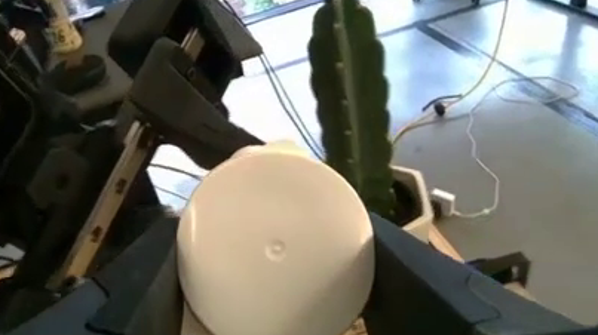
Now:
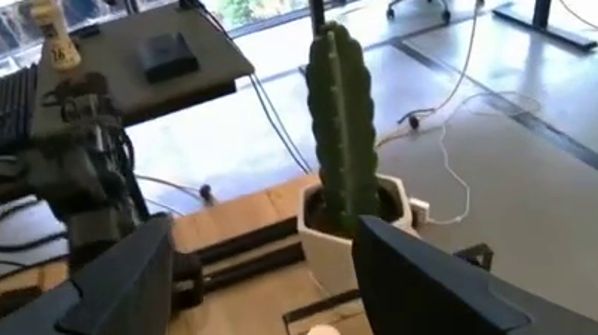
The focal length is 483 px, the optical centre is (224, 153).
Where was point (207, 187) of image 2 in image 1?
hidden
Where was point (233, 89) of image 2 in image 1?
[241, 73]
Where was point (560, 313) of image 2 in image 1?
on the gripper
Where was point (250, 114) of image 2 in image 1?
[262, 100]
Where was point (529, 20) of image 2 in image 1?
[566, 0]
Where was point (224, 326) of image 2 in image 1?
out of view
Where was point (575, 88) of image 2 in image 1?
out of view
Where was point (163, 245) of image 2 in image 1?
on the gripper
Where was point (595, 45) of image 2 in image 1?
out of view
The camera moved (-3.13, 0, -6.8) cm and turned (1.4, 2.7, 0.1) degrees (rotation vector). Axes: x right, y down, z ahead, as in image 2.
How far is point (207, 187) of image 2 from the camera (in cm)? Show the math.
In image 1: hidden, so can't triangulate
Depth by eye ≈ 234.0 cm
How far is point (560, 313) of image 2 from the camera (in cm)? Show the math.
In image 1: it moves with the camera, so can't triangulate
Depth by eye ≈ 6.4 cm
